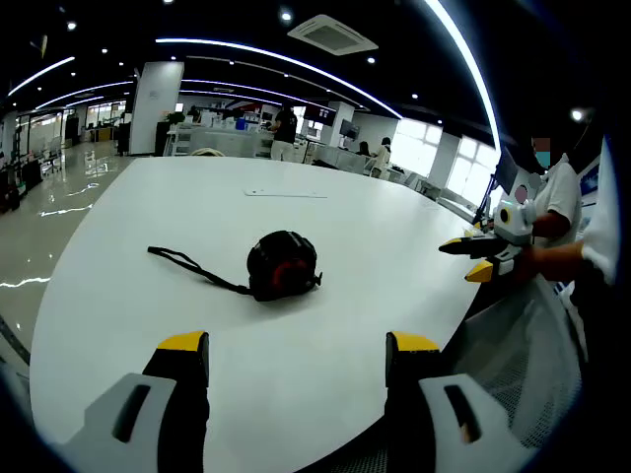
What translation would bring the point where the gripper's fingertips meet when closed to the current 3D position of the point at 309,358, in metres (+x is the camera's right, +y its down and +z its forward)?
(-0.002, 0.070, 0.087)

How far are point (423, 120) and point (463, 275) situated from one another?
6.91 m

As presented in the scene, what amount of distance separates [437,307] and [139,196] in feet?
2.42

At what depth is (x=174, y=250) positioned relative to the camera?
0.950 ft

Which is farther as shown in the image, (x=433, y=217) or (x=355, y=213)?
(x=433, y=217)

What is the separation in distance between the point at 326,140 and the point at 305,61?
232.9cm

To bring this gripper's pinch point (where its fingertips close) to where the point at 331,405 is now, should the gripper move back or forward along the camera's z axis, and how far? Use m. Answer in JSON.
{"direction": "forward", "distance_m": 0.040}

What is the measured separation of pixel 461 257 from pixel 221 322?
780 mm

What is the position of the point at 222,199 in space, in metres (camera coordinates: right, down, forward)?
(-0.222, -0.107, 0.507)

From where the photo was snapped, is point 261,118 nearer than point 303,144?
No

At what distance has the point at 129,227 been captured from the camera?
0.30 meters

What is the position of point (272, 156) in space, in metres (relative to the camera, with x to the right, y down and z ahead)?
(-0.537, -1.304, 3.017)

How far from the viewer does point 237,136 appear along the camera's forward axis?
3.836ft

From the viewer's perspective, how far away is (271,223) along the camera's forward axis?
45.7 centimetres

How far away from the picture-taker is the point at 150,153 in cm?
357.1

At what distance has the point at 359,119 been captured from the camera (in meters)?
6.62

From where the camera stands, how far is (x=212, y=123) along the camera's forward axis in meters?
4.24

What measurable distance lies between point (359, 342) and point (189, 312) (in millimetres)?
211

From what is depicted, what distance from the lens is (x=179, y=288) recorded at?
0.23m

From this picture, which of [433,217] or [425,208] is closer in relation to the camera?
[433,217]

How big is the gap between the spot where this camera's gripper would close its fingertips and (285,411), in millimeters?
104

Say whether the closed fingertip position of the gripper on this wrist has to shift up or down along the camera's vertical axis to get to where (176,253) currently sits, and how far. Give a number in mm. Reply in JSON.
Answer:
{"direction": "up", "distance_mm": 38}

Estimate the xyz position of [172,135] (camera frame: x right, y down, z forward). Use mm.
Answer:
(-2124, -1649, 2461)

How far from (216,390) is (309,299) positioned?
177 millimetres

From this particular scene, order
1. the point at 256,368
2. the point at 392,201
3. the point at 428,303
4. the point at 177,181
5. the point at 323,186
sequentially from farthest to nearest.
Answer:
the point at 392,201 → the point at 323,186 → the point at 177,181 → the point at 428,303 → the point at 256,368

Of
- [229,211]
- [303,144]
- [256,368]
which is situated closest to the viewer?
[256,368]

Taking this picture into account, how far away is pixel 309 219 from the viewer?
1.725ft
